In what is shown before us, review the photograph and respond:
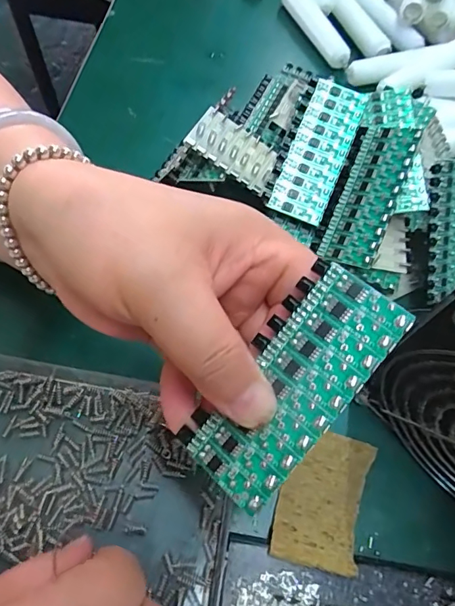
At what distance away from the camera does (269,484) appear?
0.459 feet

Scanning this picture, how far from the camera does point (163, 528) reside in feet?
0.687

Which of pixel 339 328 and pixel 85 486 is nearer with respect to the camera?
pixel 339 328

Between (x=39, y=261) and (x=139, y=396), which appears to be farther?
(x=139, y=396)

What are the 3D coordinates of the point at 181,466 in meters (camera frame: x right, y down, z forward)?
(-0.022, 0.079, 0.220)

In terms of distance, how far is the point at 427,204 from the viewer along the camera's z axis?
23.8cm

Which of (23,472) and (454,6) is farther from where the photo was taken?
(454,6)

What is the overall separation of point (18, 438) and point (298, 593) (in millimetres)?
147

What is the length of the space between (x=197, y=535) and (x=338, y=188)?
0.621 feet

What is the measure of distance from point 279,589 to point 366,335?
126mm

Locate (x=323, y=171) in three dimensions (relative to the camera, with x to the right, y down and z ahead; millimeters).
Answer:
(53, -73, 252)

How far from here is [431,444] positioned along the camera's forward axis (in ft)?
0.686

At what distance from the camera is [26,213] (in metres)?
0.156

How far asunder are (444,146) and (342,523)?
0.231 meters

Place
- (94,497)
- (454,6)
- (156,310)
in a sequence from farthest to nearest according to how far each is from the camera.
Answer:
(454,6)
(94,497)
(156,310)

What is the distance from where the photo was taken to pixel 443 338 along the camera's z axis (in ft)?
0.523

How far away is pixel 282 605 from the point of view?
19.3 centimetres

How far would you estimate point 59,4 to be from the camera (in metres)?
0.894

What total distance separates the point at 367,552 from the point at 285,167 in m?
0.197

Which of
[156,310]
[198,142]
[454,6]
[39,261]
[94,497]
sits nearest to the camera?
[156,310]

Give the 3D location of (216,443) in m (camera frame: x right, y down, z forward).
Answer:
(-0.004, 0.046, 0.149)

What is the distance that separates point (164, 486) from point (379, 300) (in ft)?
0.458

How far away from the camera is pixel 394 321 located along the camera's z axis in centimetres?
13.8
